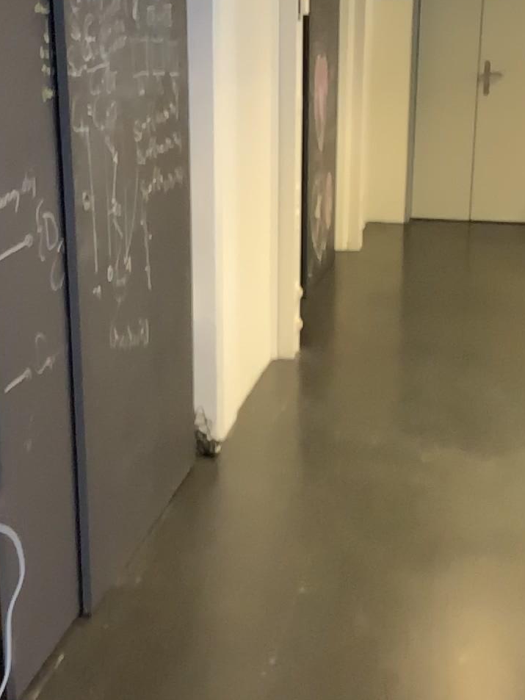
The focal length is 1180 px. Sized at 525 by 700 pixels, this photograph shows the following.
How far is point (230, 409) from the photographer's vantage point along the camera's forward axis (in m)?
4.33

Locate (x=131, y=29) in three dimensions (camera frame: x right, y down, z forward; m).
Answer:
(-0.34, -0.83, 3.07)

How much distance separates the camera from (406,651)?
9.35ft

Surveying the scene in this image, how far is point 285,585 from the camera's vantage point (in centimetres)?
317

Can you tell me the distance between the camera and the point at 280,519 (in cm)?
355

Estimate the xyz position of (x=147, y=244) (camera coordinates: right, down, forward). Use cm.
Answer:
(-32, -30, 334)

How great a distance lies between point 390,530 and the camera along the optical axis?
137 inches

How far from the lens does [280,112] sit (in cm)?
495

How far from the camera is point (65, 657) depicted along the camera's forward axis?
2839 mm

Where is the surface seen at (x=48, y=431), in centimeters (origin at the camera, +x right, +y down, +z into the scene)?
(-48, 19, 272)

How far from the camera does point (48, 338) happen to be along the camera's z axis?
2.68 m

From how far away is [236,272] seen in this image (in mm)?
4331
